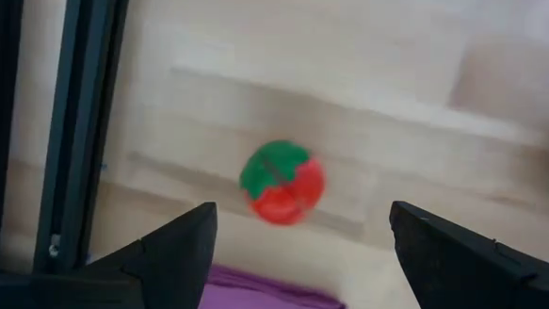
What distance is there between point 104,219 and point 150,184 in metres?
0.037

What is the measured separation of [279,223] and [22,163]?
15.7 cm

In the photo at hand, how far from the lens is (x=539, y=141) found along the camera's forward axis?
196mm

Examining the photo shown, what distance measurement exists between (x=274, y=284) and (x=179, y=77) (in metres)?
0.145

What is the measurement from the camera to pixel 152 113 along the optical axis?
177mm

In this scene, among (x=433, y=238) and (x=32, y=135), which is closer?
(x=433, y=238)

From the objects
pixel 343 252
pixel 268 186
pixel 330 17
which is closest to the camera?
pixel 268 186

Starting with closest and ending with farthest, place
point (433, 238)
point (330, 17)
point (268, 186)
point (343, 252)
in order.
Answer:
point (433, 238) < point (268, 186) < point (330, 17) < point (343, 252)

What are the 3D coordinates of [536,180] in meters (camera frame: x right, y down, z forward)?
(0.171, 0.017, 0.200)

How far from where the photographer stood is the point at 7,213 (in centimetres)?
18.1

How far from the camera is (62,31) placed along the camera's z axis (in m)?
0.165

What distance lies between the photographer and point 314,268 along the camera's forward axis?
201 mm

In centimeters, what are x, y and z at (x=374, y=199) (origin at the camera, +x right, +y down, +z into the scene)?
(6.4, 2.9, 19.5)

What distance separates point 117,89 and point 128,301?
0.153m

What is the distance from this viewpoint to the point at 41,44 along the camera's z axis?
166 millimetres

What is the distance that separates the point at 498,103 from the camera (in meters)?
0.189

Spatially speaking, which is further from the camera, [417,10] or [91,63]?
[417,10]

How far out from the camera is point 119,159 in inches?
7.11

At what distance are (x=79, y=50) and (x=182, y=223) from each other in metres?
0.129

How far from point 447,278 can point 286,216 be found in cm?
9.5

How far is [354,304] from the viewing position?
0.207m

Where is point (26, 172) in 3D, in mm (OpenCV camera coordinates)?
(-149, 11, 177)
